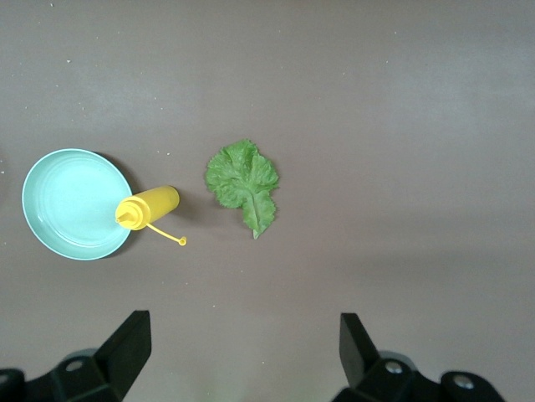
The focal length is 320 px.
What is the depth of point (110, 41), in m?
0.54
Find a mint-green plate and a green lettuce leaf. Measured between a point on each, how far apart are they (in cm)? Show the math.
Mint-green plate: pixel (73, 190), depth ≈ 57.6 cm
Green lettuce leaf: pixel (240, 176), depth ≈ 55.6 cm
Offset in the image plane ≈ 30.3 cm
Depth offset = 57.6 - 55.6 = 2.0 cm
Distance = √(offset in the image plane² + depth offset²) = √(30.3² + 2.0²) = 30.4 cm
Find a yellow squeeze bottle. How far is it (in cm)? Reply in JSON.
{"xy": [145, 207], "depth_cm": 43.9}
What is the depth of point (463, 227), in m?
0.57
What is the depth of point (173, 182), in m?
0.57
